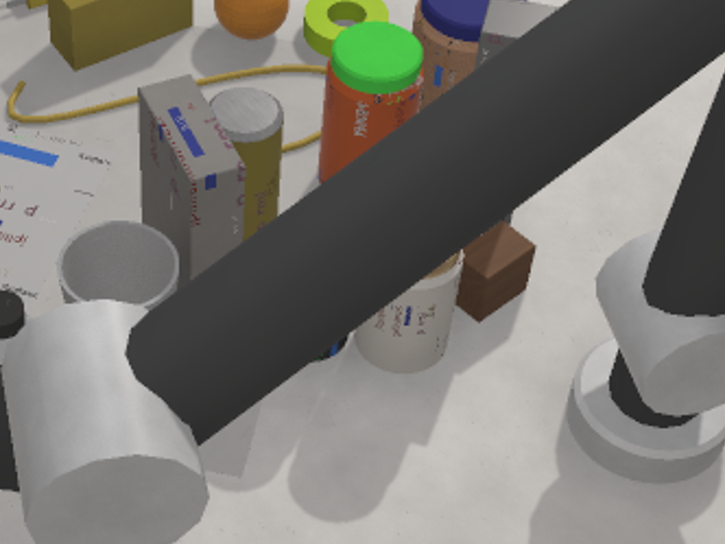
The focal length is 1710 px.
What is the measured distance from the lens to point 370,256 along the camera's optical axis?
0.76m

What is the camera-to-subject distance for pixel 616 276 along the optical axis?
1088mm

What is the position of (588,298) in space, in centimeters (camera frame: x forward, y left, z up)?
(124.2, -16.0, -1.9)

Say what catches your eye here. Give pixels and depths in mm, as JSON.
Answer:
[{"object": "jar", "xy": [367, 90], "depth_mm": 1196}, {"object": "box", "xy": [188, 175], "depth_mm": 1067}]

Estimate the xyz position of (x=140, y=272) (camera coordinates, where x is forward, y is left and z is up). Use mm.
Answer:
(1130, 147, 0)

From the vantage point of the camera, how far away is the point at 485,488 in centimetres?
112.3

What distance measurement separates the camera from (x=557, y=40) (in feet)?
2.58

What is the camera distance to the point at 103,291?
3.736 ft

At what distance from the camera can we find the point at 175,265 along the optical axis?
1.08 m

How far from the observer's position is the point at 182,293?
75.7 centimetres

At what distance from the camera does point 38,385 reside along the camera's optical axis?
73.4 cm
